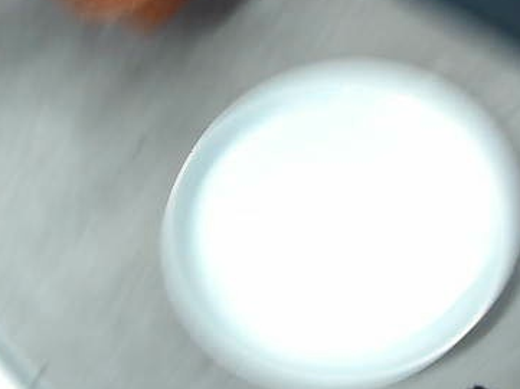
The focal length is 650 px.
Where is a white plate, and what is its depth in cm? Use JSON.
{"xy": [343, 229], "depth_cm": 35.8}
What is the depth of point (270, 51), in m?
0.414
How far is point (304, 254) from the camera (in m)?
0.360
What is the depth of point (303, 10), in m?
0.417
